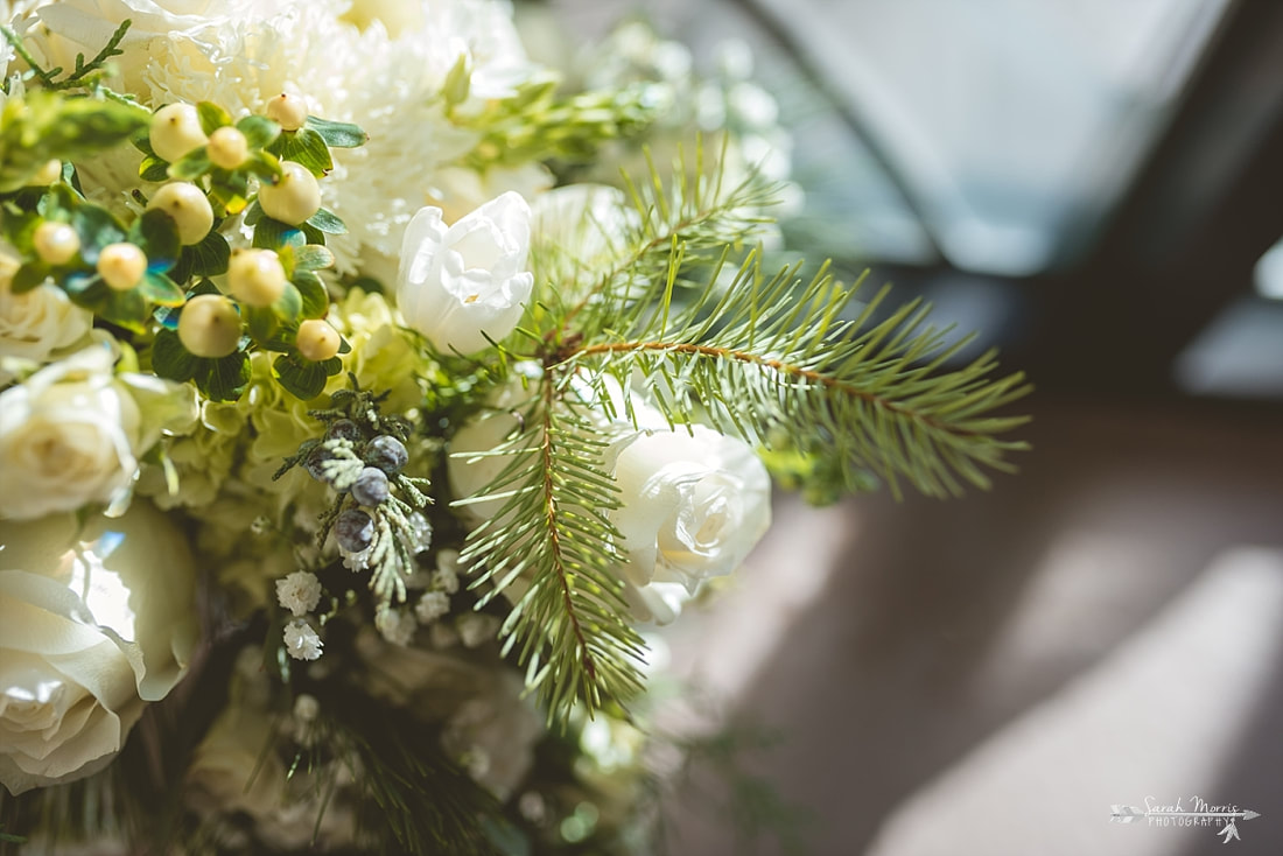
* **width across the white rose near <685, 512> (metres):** 0.039
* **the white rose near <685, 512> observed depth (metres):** 0.225
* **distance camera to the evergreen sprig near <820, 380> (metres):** 0.229
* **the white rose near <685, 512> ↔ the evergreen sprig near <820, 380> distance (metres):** 0.037
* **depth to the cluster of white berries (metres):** 0.205
